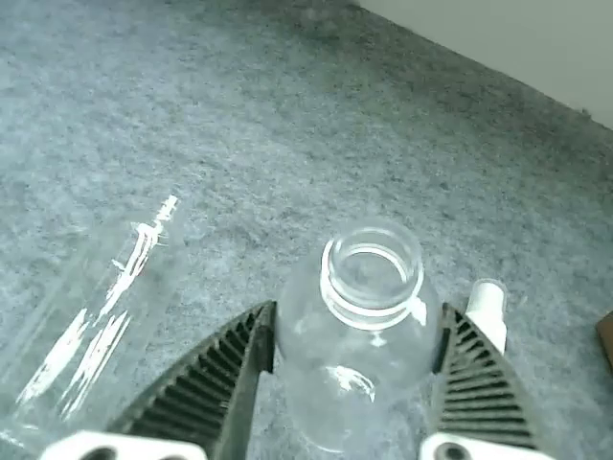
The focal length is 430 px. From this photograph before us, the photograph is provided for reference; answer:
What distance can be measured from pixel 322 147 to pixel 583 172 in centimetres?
20.4

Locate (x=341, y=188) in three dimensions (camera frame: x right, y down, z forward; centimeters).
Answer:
(1.5, -2.6, 26.8)

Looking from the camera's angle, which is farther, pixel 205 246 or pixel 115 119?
pixel 115 119

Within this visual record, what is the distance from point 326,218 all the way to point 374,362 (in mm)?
148

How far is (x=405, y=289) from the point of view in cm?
10.8

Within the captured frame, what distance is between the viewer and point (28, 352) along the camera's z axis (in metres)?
0.173

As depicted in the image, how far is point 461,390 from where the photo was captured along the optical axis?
0.302ft

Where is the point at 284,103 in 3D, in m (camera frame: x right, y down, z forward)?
(-0.023, -0.092, 0.313)

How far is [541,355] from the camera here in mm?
221

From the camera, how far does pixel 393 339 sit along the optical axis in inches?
4.21

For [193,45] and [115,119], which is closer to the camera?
[115,119]

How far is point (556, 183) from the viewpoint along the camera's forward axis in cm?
31.6

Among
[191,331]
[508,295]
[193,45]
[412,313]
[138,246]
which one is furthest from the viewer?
[193,45]

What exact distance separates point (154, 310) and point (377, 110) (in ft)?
0.728

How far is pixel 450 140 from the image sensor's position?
32.4 centimetres

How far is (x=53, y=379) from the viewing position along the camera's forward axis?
0.168 meters

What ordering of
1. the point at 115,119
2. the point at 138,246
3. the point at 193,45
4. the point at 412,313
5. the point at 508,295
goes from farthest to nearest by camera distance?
the point at 193,45 → the point at 115,119 → the point at 508,295 → the point at 138,246 → the point at 412,313

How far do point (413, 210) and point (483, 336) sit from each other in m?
0.169

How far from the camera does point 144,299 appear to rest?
19.7 cm

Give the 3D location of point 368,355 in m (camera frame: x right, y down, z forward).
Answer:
(0.013, 0.031, 0.108)

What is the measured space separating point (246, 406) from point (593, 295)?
23.7 cm

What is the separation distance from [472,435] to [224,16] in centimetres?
38.6

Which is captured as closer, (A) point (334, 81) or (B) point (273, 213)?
(B) point (273, 213)
